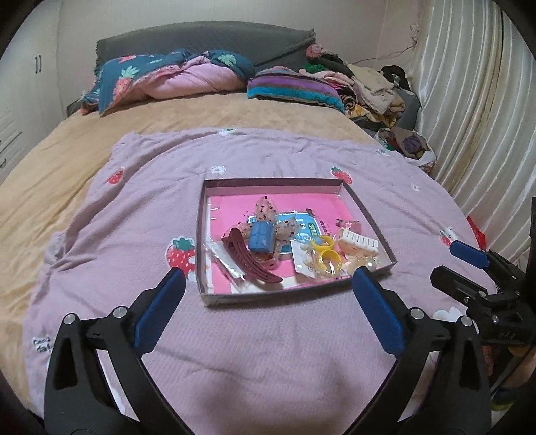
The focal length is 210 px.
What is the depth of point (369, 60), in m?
1.614
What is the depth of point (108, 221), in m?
0.285
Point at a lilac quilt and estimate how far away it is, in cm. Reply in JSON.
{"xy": [293, 369], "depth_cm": 19.3}
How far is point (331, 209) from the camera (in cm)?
41.2
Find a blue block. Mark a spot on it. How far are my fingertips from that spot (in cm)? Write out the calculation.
Where the fingertips would meet: at (267, 267), depth ≈ 13.1 cm
Blue block: at (263, 231), depth ≈ 28.7 cm
Ahead = object depth - fingertip depth = 28.7 - 13.1 = 15.6 cm
Right of the fingertips ≈ -0.5 cm
Down from the fingertips ≈ -0.9 cm
Distance = sqrt(ahead^2 + right^2 + down^2) = sqrt(15.6^2 + (-0.5)^2 + (-0.9)^2) = 15.6 cm
